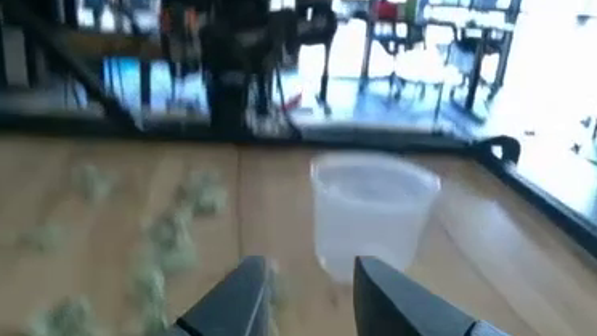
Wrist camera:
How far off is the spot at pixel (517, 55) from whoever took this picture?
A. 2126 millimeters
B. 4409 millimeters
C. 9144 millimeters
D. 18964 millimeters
B. 4409 millimeters
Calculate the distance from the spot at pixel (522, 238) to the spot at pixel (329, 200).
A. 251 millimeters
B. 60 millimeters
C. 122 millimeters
A. 251 millimeters
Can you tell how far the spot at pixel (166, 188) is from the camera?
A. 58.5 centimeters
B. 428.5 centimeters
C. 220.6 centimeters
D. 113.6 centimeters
A. 58.5 centimeters
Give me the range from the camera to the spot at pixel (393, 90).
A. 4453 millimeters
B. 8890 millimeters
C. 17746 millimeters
A. 4453 millimeters
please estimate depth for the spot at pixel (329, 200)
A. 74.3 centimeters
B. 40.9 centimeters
B. 40.9 centimeters
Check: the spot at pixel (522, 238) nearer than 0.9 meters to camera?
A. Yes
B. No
A. Yes
